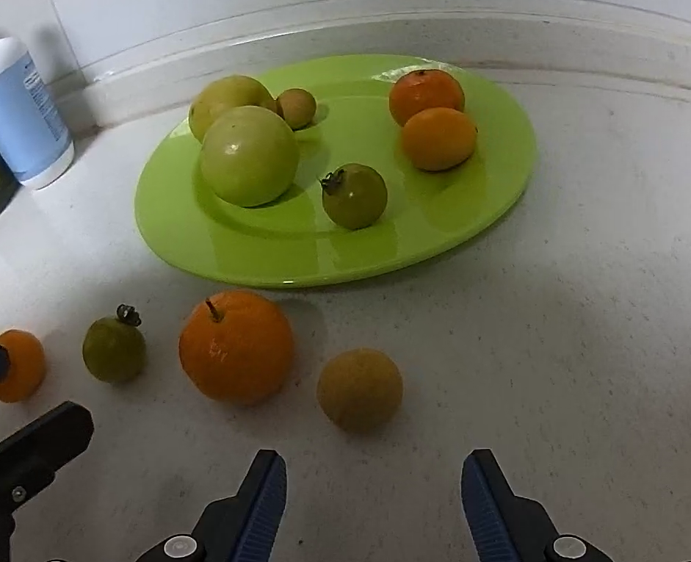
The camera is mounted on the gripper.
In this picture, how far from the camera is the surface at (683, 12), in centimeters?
25.5cm.
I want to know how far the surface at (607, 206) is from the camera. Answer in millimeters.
205mm.
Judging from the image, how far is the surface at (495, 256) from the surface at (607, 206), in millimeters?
76mm.
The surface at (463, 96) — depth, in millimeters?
233mm.
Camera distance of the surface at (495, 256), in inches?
7.6in.
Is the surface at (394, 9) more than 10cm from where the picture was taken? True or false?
True.
